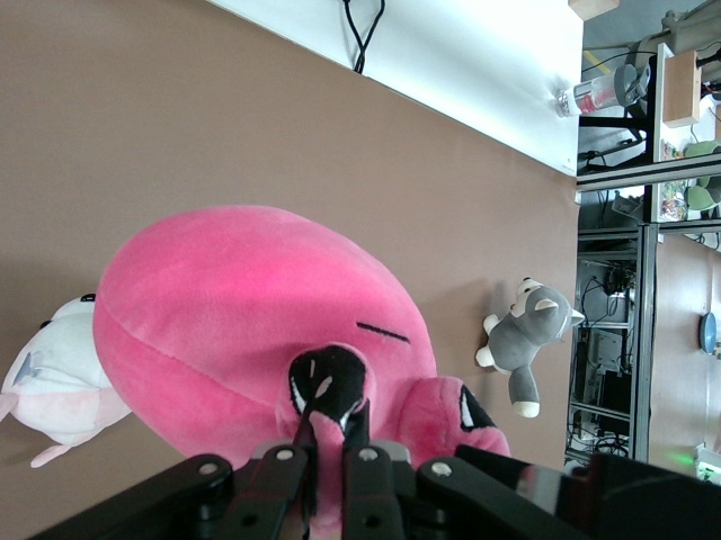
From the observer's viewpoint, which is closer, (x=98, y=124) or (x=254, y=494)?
(x=254, y=494)

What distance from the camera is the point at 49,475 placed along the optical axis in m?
0.450

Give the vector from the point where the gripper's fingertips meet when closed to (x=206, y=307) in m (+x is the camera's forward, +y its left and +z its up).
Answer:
(0.006, 0.051, 0.049)

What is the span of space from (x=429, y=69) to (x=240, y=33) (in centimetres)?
37.3

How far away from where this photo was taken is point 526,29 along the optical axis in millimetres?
1020

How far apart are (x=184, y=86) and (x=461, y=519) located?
1.880ft

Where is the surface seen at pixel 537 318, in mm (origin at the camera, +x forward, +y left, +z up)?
(813, -324, -82)

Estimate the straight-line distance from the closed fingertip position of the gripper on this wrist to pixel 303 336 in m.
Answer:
0.041

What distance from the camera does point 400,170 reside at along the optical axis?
0.763m

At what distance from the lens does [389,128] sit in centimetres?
74.7

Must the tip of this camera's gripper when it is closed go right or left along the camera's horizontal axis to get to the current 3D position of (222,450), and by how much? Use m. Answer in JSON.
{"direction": "left", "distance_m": 0.042}

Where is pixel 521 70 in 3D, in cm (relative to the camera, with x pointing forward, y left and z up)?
(100.3, -36.3, 47.4)

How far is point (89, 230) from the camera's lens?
470 mm

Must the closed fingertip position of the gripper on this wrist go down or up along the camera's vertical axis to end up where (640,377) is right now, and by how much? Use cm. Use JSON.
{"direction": "down", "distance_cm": 35.9}

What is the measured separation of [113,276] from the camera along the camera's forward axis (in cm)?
17.9

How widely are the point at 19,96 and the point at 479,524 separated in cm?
55.2

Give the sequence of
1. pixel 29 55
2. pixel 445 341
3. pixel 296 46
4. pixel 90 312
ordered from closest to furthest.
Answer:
pixel 90 312 < pixel 29 55 < pixel 296 46 < pixel 445 341

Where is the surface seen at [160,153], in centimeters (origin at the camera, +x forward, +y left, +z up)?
(51.5, 24.2, 14.4)

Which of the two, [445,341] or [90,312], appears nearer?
[90,312]

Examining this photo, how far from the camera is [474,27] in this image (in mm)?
894

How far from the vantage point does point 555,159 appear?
1.108 m

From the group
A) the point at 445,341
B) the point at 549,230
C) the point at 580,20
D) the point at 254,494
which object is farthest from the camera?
the point at 580,20

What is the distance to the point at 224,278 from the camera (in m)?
0.176

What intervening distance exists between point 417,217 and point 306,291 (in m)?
0.634

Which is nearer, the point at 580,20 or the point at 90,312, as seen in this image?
the point at 90,312

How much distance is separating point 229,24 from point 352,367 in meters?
0.578
